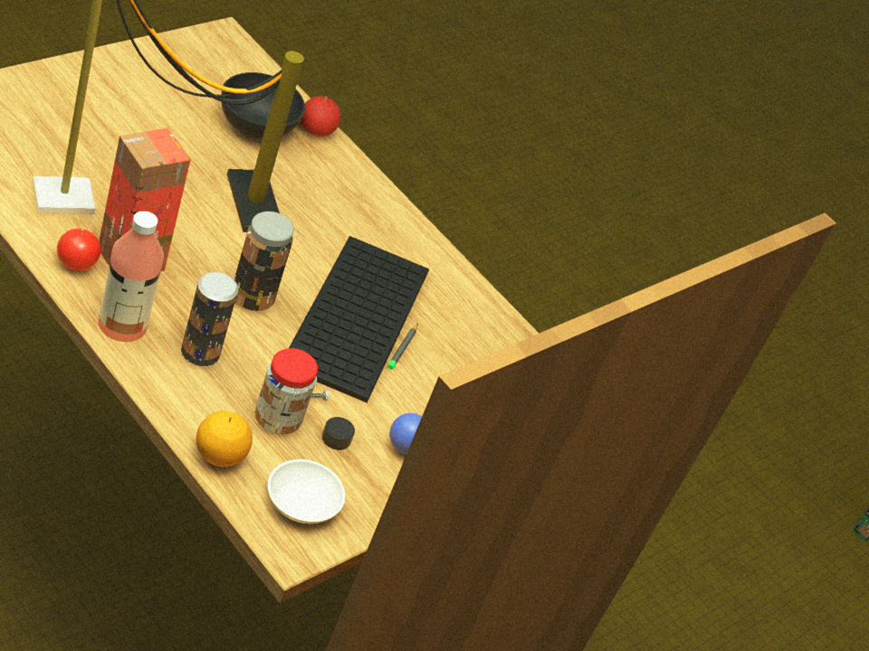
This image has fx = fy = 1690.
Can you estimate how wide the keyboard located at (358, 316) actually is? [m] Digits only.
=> 0.13
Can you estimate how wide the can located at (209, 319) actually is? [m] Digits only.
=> 0.05
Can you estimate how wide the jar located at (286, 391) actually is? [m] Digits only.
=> 0.06
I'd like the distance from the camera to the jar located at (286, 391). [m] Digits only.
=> 2.16
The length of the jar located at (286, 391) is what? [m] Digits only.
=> 0.12
